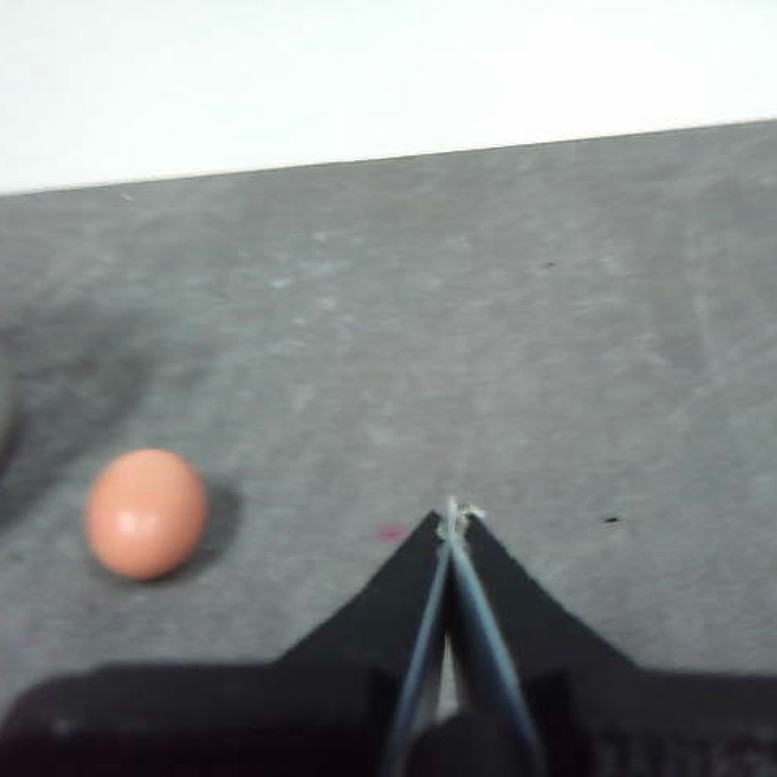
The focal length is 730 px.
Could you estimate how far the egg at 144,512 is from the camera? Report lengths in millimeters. 272 mm
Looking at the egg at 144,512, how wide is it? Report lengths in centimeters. 4.5 cm
